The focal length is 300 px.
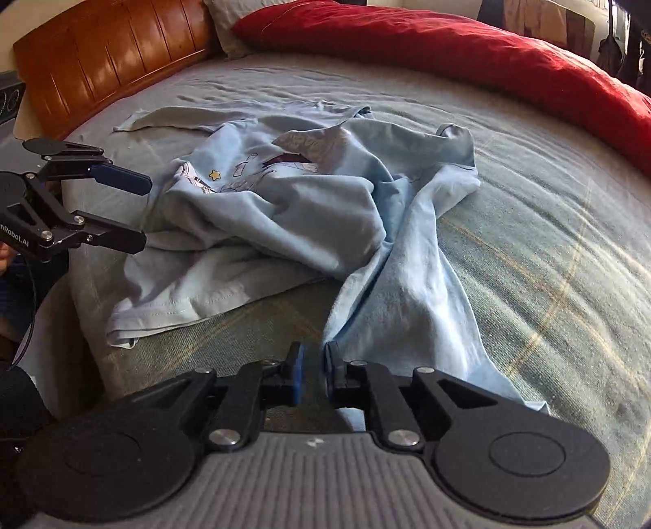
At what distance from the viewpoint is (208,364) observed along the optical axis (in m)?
0.20

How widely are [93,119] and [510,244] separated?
127.2 centimetres

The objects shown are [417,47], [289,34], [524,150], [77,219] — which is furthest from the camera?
[289,34]

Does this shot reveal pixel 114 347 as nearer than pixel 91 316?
Yes

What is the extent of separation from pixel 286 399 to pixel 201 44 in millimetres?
1533

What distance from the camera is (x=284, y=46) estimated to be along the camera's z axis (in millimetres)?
832

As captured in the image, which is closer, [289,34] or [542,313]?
[542,313]

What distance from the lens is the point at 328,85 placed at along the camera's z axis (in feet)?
1.78

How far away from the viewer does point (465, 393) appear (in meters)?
0.07

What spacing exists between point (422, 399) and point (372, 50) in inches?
33.23

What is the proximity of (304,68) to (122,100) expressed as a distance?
784 mm

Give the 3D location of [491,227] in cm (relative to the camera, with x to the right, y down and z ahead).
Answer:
(15.8, -4.6, 23.5)

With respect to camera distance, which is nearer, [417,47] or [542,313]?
[542,313]

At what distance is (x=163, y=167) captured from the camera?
385mm

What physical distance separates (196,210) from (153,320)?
87mm

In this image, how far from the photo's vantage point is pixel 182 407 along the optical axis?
66 millimetres

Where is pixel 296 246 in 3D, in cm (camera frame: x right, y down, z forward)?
(-1.2, -2.2, 20.2)

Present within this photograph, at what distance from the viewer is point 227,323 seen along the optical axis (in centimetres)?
21.3

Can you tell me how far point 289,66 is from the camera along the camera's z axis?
2.252 ft

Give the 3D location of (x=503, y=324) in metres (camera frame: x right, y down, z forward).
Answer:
(0.131, 0.031, 0.180)

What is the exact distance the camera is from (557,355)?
0.16 meters

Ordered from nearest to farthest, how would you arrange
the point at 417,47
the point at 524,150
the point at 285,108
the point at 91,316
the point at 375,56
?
the point at 91,316
the point at 524,150
the point at 285,108
the point at 417,47
the point at 375,56

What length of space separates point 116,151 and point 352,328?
60.5 centimetres
